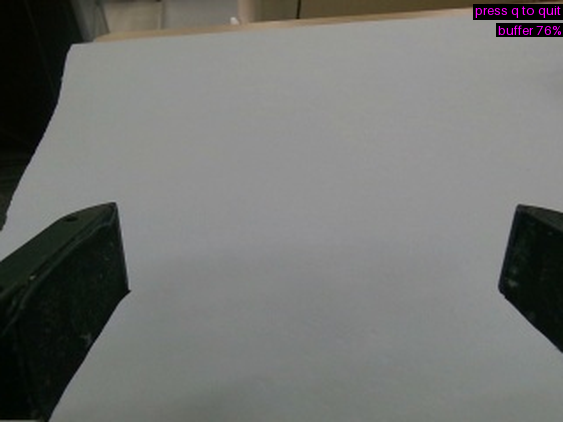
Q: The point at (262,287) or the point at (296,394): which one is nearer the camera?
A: Of the point at (262,287) and the point at (296,394), nearest the camera position is the point at (296,394).
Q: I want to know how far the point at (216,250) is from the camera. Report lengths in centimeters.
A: The estimated depth of the point at (216,250) from the camera is 18.0cm.
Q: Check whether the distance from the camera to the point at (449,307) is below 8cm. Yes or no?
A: No
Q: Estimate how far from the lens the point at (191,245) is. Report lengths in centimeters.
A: The depth of the point at (191,245) is 18.2cm.
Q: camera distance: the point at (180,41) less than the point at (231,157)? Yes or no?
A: No
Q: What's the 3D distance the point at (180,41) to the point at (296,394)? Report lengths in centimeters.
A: The distance from the point at (180,41) to the point at (296,394) is 34.6cm.
